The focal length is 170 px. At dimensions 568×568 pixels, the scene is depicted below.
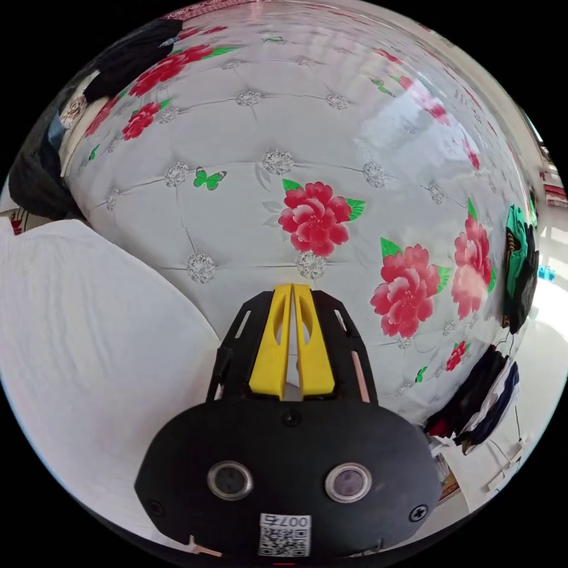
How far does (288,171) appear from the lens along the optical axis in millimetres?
162

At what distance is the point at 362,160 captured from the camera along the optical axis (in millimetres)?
160

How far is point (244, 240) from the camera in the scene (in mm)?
176

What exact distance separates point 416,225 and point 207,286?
29.3cm

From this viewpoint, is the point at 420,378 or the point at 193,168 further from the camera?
the point at 420,378

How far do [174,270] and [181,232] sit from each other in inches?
1.78

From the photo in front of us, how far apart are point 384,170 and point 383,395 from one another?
374 millimetres

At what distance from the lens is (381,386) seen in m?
0.24

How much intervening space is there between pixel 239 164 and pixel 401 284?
0.857ft

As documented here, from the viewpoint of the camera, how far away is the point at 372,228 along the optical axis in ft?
0.59

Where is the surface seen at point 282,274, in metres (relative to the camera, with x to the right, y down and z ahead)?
(-0.003, -0.017, 0.187)

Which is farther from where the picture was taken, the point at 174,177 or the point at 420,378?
the point at 420,378

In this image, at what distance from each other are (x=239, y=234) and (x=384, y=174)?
8.08 inches

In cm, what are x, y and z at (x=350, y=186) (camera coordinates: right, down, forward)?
(7.9, -12.4, 16.8)

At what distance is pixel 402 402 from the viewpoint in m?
0.26

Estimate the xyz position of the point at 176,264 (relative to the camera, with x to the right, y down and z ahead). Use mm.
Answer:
(-130, -30, 172)

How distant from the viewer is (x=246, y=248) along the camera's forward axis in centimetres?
17.7

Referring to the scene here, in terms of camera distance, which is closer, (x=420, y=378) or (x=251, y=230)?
(x=251, y=230)

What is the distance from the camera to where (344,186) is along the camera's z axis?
0.17m

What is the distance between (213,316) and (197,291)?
3.6 cm

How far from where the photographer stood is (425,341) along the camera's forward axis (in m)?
0.23
